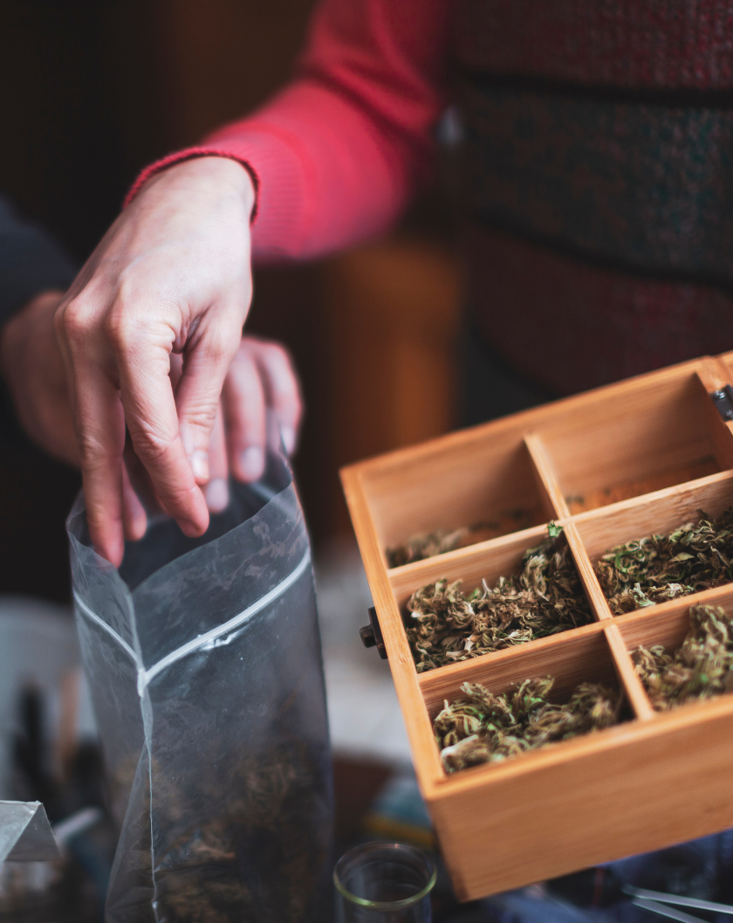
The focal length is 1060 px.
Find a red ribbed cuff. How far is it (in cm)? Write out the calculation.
Location: (189, 157)
Edges: (140, 174), (256, 171)
Apparent size = √((256 - 140)² + (174 - 171)²) = 116 px
Physical size ≈ 5.2 cm
Depth = focal length × physical size / apparent size = 1060 × 5.2 / 116 = 47.5 cm
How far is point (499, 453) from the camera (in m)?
0.48
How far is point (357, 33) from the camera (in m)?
0.60
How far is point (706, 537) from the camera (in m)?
0.41
